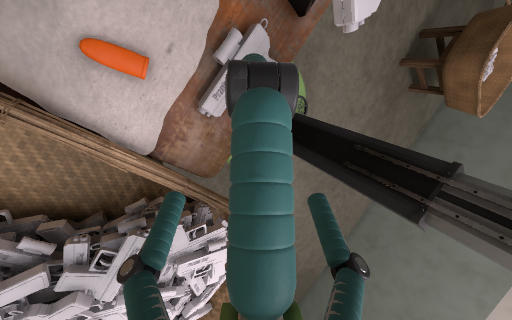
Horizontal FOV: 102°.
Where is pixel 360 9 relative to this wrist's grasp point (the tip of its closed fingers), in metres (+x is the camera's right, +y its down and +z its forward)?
(0.075, -0.105, 0.008)

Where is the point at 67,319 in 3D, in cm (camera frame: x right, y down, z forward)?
(-30.1, 25.5, 32.9)

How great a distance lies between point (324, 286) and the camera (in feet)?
7.682

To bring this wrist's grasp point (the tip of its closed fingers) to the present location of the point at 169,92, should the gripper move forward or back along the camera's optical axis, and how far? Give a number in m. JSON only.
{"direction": "forward", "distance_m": 0.112}

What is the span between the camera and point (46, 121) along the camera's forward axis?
17.9cm

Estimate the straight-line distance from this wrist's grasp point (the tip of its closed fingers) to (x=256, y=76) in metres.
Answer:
0.089

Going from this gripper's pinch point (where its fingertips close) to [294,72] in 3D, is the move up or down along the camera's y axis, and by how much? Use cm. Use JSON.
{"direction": "up", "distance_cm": 2.3}

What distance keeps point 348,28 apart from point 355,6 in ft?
0.048

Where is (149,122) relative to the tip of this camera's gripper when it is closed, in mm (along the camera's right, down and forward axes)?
(-121, -48, 113)

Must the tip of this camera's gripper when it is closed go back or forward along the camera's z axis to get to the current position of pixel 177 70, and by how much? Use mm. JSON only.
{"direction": "forward", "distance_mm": 108}

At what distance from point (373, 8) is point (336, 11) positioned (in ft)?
0.083

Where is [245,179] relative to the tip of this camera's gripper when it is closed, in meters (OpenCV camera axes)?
(0.002, 0.000, -0.091)

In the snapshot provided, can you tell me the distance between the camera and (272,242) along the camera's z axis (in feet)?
0.120

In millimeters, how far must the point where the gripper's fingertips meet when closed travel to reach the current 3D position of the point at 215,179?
1085

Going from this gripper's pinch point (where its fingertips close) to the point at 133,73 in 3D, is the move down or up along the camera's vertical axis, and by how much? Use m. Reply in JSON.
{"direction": "up", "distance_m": 0.093}

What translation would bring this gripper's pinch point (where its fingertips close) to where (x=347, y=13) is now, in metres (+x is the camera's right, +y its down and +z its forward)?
(0.067, -0.104, 0.011)

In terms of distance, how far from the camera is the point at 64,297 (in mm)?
307

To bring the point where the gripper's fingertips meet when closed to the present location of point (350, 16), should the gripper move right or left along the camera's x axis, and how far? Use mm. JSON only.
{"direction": "right", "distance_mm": 69}

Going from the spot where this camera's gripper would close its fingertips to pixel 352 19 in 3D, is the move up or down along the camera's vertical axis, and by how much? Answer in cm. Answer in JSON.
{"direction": "up", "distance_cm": 10.0}
